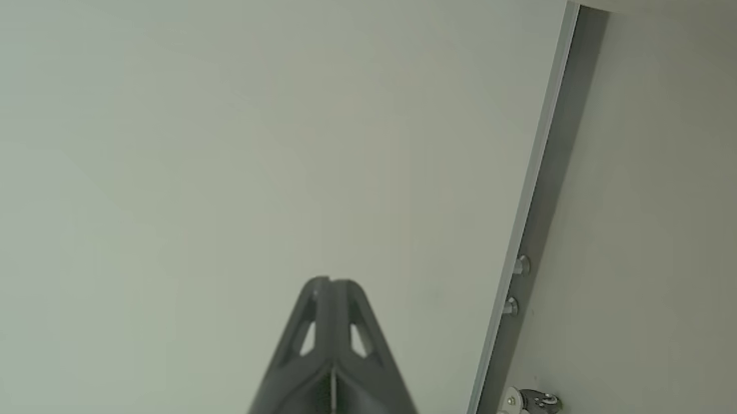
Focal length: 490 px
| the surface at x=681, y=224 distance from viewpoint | 61.3 cm |
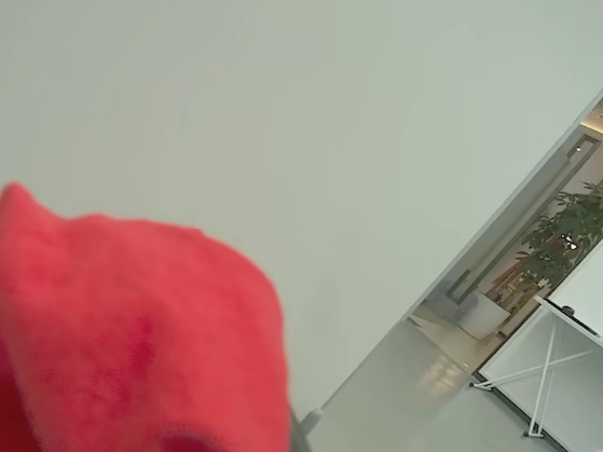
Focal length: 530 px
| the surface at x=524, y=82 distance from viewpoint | 94.0 cm |
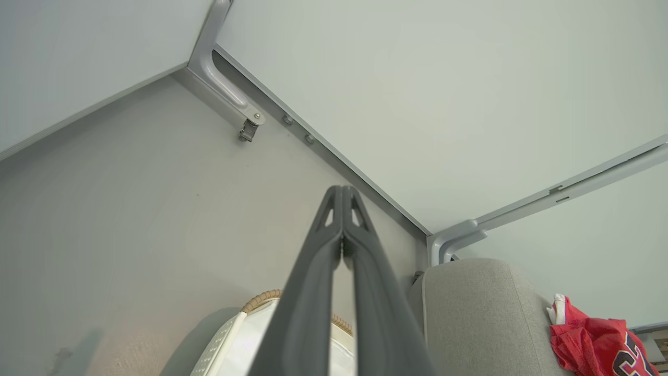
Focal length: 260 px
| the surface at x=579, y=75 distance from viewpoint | 52.6 cm |
